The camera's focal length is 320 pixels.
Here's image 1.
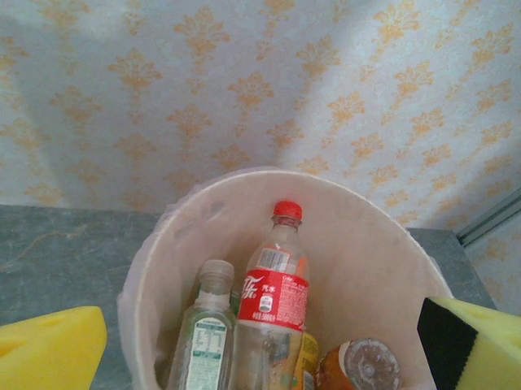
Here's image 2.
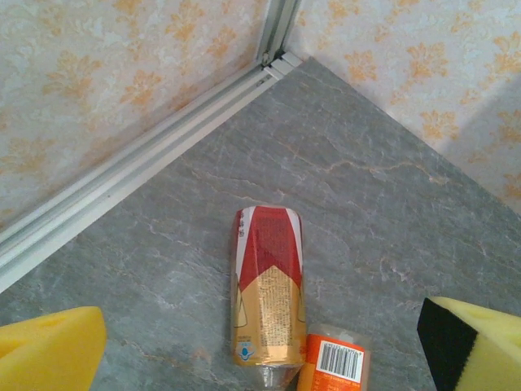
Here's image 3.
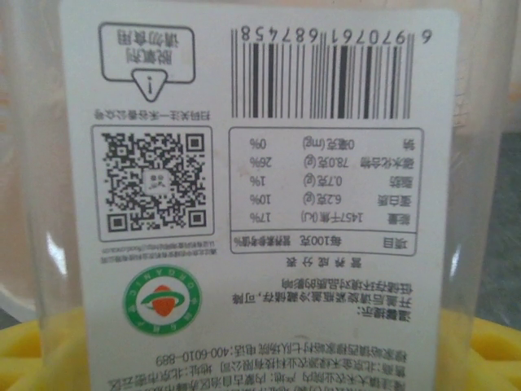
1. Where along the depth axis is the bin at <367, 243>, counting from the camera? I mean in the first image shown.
34.1 cm.
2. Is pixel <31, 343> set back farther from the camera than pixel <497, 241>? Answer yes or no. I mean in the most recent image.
No.
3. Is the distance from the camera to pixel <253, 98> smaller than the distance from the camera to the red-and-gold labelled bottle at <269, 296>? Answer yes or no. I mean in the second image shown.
No.
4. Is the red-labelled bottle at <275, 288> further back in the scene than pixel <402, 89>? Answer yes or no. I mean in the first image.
No.
